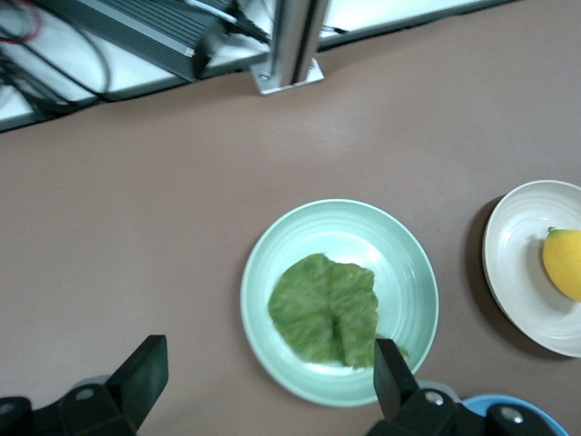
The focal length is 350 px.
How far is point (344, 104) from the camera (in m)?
0.44
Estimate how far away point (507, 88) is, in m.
0.48
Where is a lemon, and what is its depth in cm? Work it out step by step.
Location: (565, 262)
Edges: (561, 229), (561, 292)
Size in pixels = 292 - 229 = 63 px
Physical size ≈ 7.1 cm
Distance from the camera = focal length * physical size / size in pixels = 350 * 7.1 / 63 = 39.4 cm
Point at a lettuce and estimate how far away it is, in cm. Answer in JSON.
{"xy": [322, 310], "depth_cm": 34.7}
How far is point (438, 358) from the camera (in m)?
0.37
